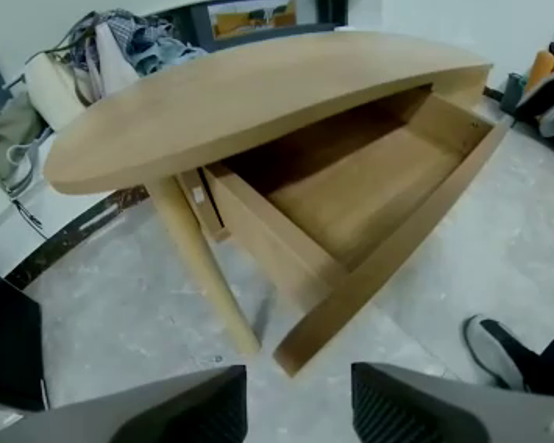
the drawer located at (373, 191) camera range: 25 centimeters
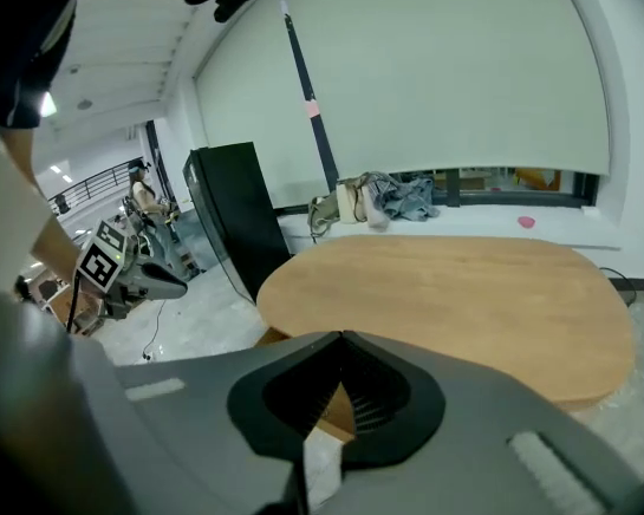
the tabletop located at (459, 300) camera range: 29 centimeters
